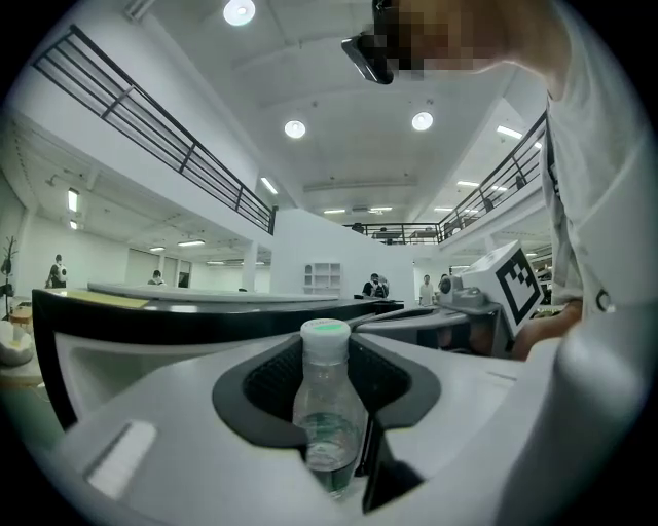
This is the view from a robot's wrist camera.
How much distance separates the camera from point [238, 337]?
That's 0.3 feet.
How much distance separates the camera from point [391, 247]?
That's 13.4 feet.
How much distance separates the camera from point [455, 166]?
That's 13.9 feet.
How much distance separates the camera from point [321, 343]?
That's 0.3 feet.
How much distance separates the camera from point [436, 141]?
That's 12.0 feet.
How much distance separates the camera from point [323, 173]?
That's 19.2 feet.
